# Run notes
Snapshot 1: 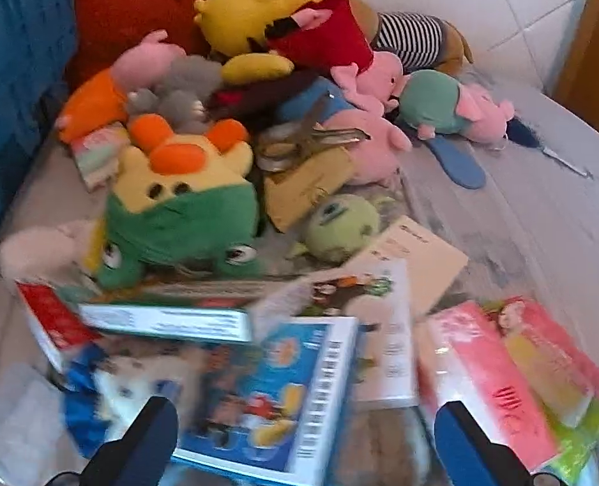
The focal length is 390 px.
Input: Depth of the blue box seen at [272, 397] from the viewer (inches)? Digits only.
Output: 7.7
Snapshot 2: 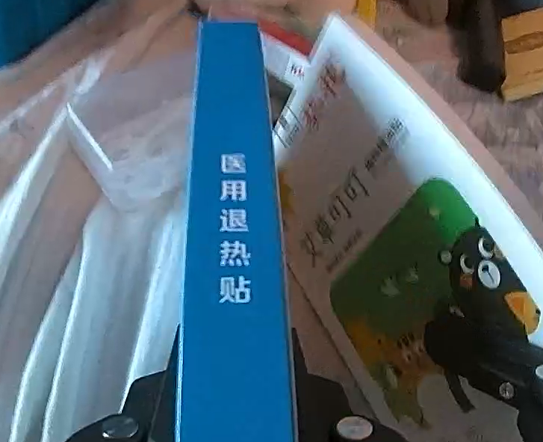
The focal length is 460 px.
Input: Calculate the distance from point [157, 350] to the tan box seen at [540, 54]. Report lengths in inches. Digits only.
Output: 15.2
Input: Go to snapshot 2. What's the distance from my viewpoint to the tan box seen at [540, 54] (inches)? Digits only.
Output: 13.4
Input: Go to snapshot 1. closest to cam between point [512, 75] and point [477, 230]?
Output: point [477, 230]
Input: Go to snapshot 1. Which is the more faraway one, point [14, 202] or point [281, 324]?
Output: point [14, 202]
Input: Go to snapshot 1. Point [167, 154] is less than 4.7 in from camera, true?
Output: nope
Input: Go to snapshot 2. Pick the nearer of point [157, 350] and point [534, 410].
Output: point [534, 410]
